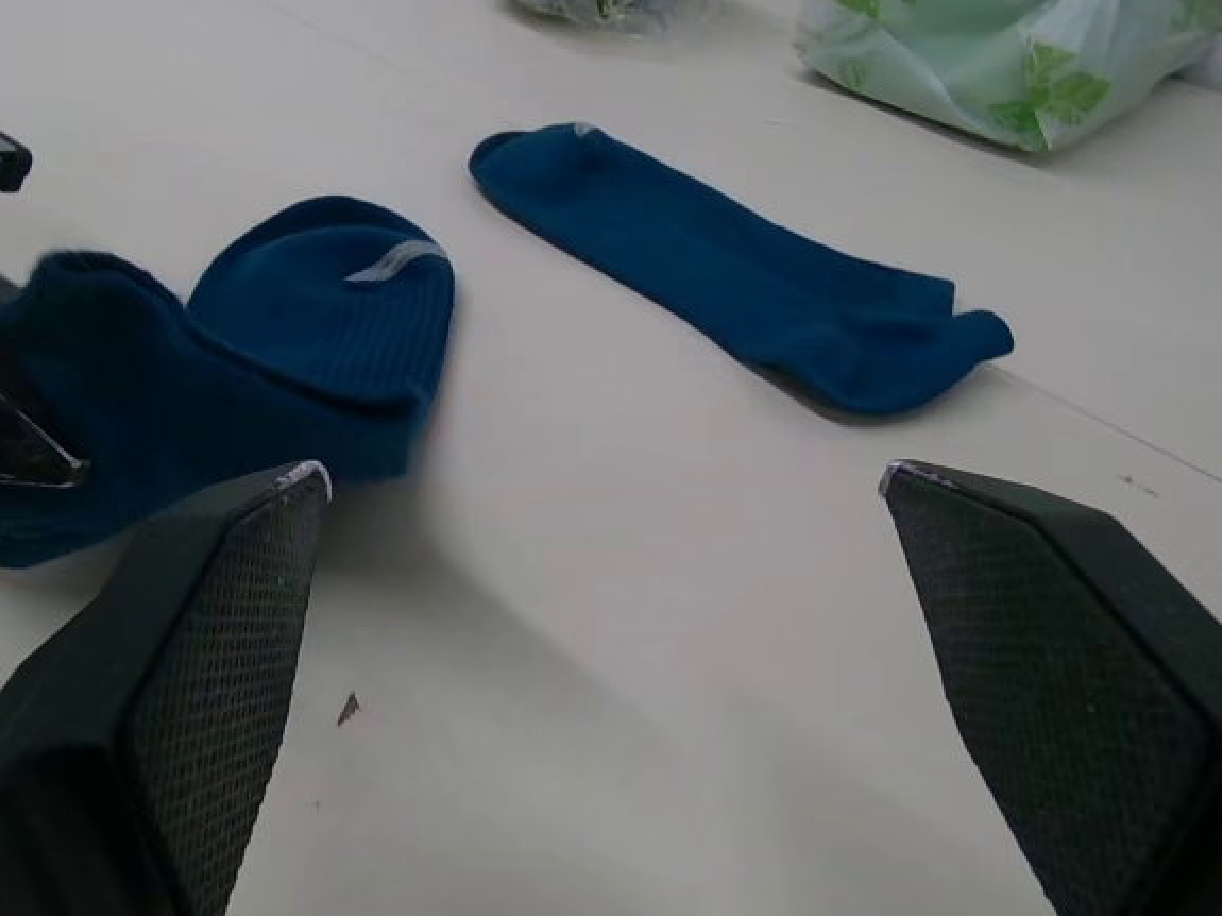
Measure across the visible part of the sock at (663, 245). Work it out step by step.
Physical span ≈ 20.4 cm
Edges: (469, 162), (965, 375)
Span in the image = √((965 − 469)² + (375 − 162)²) = 540 px
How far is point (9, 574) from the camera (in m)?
0.183
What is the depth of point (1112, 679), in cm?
6.4
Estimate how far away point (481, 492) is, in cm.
21.8
